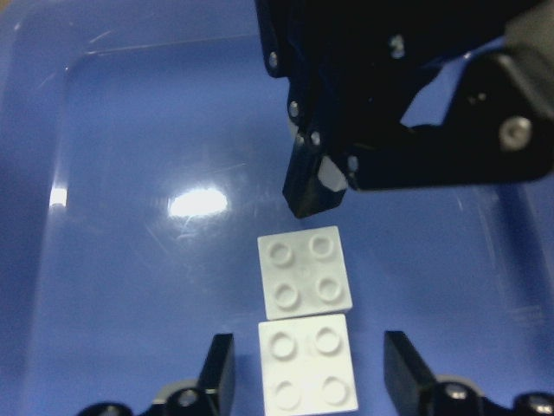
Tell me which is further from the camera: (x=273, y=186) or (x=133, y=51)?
(x=133, y=51)

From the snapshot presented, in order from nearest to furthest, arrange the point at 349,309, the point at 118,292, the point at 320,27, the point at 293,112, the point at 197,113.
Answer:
the point at 320,27 < the point at 293,112 < the point at 349,309 < the point at 118,292 < the point at 197,113

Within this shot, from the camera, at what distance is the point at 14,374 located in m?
0.16

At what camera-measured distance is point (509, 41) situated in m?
0.07

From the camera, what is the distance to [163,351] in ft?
0.54

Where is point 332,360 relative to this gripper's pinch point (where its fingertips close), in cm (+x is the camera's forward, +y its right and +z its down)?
(-1.7, 0.7, -0.4)

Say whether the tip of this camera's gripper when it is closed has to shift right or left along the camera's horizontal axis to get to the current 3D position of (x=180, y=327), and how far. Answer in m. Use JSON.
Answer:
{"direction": "left", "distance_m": 0.053}

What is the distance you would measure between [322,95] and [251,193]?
8.1 cm

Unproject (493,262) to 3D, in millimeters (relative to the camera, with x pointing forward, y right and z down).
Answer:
(168, 90, 23)

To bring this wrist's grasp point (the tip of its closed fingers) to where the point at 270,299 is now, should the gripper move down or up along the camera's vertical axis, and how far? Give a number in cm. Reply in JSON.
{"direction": "up", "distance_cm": 2.3}

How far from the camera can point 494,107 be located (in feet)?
0.23

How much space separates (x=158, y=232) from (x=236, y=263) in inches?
1.52

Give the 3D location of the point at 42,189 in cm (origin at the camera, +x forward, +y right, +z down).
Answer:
(18.9, -11.1, -0.9)

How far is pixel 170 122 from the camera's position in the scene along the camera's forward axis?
0.20 m

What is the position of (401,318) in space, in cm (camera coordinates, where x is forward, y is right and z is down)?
(16.3, 5.0, 4.5)

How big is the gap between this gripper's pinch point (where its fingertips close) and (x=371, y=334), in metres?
0.03

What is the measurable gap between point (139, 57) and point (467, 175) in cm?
19.2

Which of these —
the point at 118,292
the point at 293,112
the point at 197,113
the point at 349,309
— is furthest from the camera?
the point at 197,113

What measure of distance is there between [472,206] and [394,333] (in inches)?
2.69

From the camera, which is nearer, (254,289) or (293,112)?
(293,112)

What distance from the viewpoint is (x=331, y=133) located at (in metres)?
0.11

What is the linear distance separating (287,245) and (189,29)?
0.445ft

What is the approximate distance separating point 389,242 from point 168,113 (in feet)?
0.41

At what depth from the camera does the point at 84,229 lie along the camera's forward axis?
0.18m

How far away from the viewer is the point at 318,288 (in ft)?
0.49

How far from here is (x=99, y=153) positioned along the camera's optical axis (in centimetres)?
19.7

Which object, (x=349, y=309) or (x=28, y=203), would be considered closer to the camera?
(x=349, y=309)
